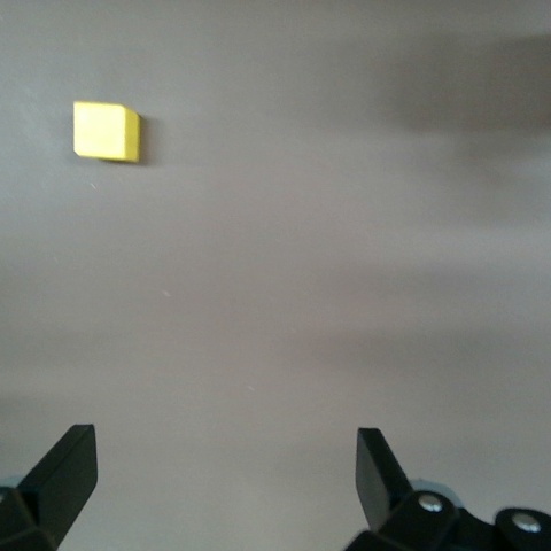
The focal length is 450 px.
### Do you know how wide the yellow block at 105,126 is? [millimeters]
It measures about 63 millimeters.

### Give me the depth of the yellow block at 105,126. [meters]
Somewhere near 0.426 meters.

